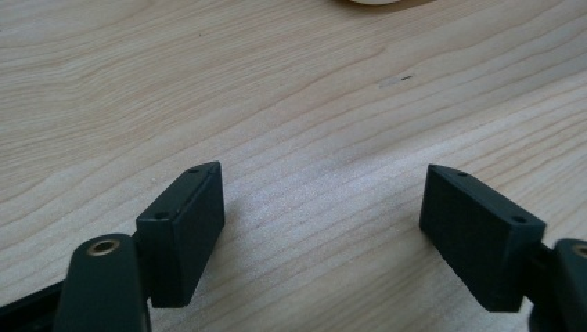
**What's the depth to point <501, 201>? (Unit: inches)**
The camera is 2.7 in from point <501, 201>.

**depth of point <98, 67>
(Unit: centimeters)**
The camera is 14.1 cm from point <98, 67>.

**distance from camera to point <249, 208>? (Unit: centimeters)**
It's about 10.8 cm away.

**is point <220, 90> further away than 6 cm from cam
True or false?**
True

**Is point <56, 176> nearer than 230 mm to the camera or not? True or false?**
True

